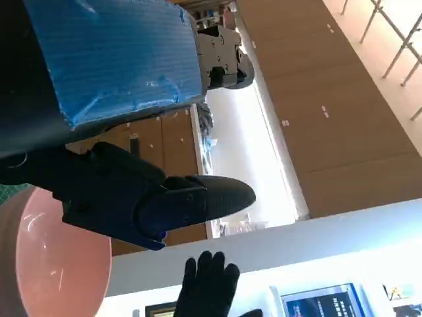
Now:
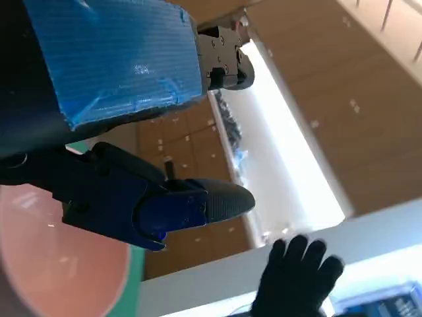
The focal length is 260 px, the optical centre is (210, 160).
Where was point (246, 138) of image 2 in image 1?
[217, 126]
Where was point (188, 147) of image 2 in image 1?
[157, 127]
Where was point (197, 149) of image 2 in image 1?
[166, 131]
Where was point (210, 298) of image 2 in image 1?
[158, 283]
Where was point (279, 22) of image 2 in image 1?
[267, 15]
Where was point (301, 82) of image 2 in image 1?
[279, 80]
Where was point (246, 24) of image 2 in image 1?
[235, 10]
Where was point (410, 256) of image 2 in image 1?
[351, 260]
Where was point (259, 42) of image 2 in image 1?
[244, 32]
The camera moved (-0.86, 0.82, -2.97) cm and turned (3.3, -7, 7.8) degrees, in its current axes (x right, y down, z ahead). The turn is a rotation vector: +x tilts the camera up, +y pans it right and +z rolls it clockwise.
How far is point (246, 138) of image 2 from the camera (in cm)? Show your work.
Same point in image 1: (217, 126)
Lens distortion: small
Without the rotation = (217, 126) rotated by (-3.3, 7, -7.8) degrees = (245, 138)
Shift in x = 245 - 246 = -1 px, too small to triangulate
Depth by eye ≈ 258.9 cm
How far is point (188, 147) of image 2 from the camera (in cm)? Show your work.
Same point in image 1: (157, 127)
Lens distortion: small
Without the rotation = (157, 127) rotated by (-3.3, 7, -7.8) degrees = (187, 148)
Shift in x = 187 - 188 = -1 px, too small to triangulate
Depth by eye ≈ 238.9 cm
